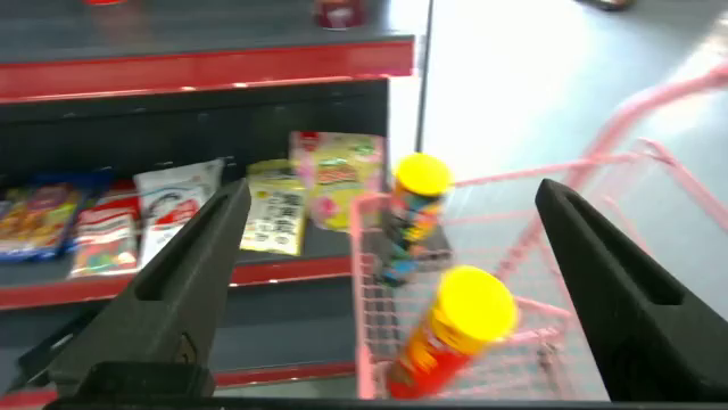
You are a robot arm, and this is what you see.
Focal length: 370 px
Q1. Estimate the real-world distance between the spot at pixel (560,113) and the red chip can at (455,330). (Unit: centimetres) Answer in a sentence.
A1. As the crow flies, the spot at pixel (560,113) to the red chip can at (455,330) is 204.9 cm.

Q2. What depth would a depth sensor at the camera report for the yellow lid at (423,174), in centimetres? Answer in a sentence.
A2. The yellow lid at (423,174) has a depth from the camera of 43.7 cm.

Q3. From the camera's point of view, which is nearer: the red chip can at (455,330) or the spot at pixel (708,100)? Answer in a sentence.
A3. Between the red chip can at (455,330) and the spot at pixel (708,100), the one more in the foreground is the red chip can at (455,330).

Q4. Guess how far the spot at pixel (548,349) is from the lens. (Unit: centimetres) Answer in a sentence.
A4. From where the picture was taken, the spot at pixel (548,349) is about 103.3 cm away.

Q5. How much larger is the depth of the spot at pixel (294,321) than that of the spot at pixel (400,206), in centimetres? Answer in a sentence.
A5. With the spot at pixel (400,206) set to zero depth, the spot at pixel (294,321) sits at 57.3 cm.

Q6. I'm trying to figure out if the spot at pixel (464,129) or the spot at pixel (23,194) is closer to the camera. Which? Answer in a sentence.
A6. Out of the spot at pixel (464,129) and the spot at pixel (23,194), closest to the camera is the spot at pixel (23,194).

